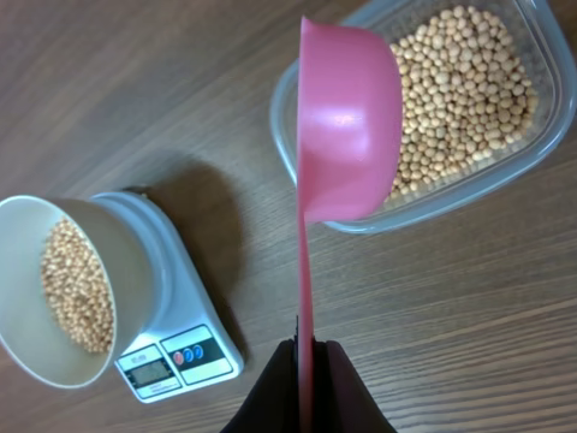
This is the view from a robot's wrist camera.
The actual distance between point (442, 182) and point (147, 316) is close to 11 inches.
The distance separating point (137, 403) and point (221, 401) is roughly 5 inches.
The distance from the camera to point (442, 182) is 9 inches.
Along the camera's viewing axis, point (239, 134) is 14 inches out.
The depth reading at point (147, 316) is 14 inches.
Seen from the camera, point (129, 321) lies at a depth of 13 inches.
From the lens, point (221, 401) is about 16 inches away.
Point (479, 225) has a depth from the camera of 11 inches.
